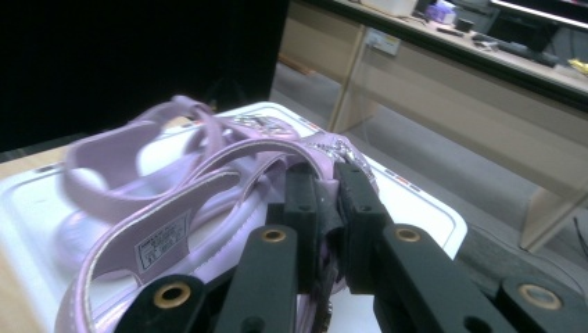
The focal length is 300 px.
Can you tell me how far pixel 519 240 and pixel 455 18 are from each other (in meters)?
1.20

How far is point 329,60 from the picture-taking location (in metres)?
1.67

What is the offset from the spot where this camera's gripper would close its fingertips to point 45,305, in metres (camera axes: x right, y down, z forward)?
(-0.125, 0.059, 0.028)

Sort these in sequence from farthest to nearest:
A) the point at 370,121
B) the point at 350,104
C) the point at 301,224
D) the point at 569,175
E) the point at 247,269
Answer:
the point at 370,121
the point at 350,104
the point at 569,175
the point at 301,224
the point at 247,269

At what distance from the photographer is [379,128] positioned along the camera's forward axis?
2064 millimetres

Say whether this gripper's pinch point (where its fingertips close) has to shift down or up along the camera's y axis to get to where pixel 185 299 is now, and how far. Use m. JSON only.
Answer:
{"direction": "down", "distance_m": 0.019}

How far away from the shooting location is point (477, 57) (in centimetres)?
113.2

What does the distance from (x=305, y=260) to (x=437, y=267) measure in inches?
1.27

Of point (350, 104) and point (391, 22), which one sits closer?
point (391, 22)

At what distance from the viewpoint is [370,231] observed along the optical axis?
0.08m

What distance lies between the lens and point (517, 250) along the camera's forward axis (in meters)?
1.42

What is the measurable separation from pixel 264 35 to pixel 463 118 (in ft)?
3.25

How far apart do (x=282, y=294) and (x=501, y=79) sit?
4.538ft

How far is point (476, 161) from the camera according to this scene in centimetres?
198.1

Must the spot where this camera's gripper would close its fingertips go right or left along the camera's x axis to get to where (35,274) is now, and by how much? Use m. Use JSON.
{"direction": "left", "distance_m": 0.138}

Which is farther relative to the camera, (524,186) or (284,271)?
(524,186)

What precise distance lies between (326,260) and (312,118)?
6.182 feet

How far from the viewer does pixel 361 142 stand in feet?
6.15

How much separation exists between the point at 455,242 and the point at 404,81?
52.78 inches

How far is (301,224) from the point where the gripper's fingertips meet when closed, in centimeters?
3.4

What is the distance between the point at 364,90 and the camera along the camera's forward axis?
5.266 ft

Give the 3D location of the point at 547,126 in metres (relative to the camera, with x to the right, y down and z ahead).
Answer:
(0.980, -0.152, 1.156)

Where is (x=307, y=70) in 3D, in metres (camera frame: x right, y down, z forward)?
(0.108, -0.759, 2.378)

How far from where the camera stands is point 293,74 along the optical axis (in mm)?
2404

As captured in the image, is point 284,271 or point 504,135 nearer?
point 284,271

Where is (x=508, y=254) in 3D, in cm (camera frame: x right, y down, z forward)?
(99.8, 41.0, 139.0)

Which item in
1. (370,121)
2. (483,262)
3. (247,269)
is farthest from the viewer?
(370,121)
